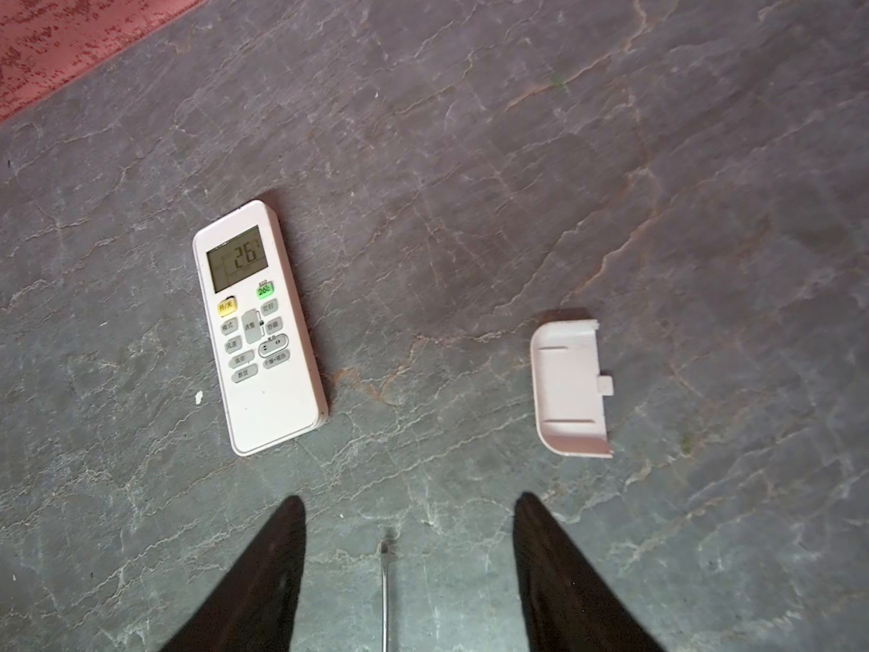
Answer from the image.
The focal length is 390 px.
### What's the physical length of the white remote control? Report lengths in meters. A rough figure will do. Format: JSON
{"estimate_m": 0.13}

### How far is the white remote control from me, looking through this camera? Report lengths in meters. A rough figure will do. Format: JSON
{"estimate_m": 0.21}

